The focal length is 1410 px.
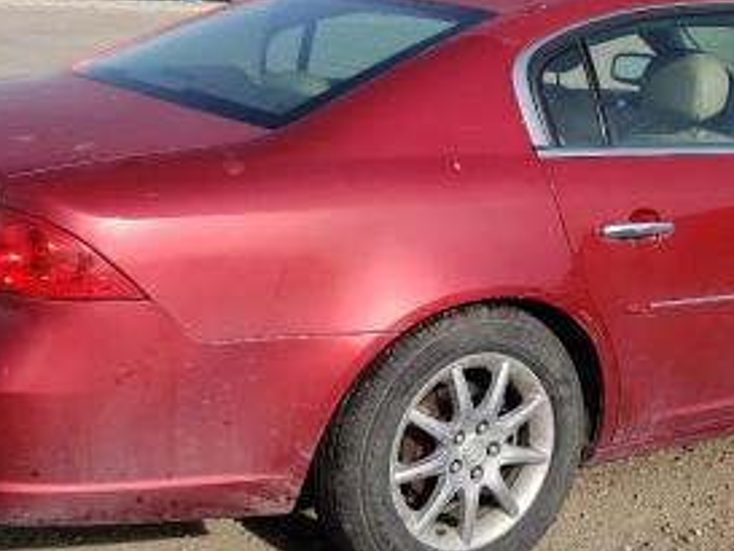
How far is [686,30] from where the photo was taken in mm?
3983

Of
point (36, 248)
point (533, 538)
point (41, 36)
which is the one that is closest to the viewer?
point (36, 248)

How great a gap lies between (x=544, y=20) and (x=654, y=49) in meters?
0.40

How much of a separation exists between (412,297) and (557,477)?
721 millimetres

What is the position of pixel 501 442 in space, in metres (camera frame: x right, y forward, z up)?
(0.34, 3.58, -0.43)

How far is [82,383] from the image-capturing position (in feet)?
10.1

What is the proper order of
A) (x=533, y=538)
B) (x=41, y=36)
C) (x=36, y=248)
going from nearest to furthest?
1. (x=36, y=248)
2. (x=533, y=538)
3. (x=41, y=36)

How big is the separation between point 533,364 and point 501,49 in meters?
0.82

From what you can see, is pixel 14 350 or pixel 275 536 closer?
pixel 14 350

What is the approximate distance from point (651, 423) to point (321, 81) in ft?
4.27

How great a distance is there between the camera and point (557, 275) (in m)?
3.50

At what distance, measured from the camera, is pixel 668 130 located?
3846mm

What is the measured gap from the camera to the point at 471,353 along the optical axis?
3.42 metres

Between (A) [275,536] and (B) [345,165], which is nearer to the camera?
(B) [345,165]

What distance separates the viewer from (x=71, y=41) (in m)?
25.3

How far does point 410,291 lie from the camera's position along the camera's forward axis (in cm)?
329

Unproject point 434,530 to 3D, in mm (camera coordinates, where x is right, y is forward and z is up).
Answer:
(172, 3575, -651)

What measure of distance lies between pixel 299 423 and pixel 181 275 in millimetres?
455

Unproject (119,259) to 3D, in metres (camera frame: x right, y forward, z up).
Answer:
(-0.52, 3.06, 0.03)

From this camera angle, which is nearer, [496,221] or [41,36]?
[496,221]

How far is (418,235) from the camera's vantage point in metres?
3.31

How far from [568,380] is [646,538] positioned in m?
0.61

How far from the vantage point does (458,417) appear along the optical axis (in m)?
3.50
